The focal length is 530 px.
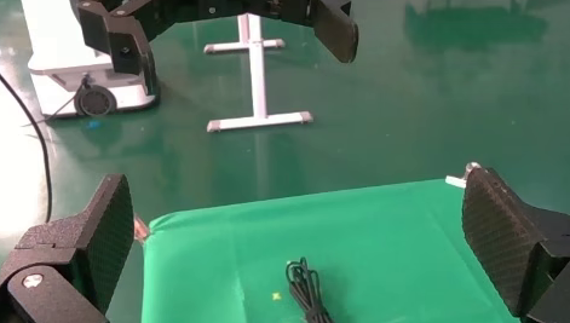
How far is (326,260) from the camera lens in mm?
829

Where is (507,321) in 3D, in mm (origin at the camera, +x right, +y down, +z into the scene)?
(303, 218, 731)

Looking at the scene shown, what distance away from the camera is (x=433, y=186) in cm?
98.8

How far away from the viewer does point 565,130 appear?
1322 millimetres

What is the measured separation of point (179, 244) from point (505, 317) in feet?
1.638

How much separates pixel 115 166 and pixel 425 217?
743mm

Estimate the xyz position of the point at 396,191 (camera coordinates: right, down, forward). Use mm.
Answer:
(202, 55, 976)

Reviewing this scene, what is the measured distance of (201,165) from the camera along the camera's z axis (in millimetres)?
1271

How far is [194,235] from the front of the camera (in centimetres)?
88.3

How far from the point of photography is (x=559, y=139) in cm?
128.5

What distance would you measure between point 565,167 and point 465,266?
52.2 cm

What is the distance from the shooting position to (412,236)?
874 mm

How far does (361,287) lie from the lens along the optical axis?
78.4 cm

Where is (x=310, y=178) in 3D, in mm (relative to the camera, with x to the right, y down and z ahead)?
(56, 38, 1199)

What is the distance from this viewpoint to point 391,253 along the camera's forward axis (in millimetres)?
842
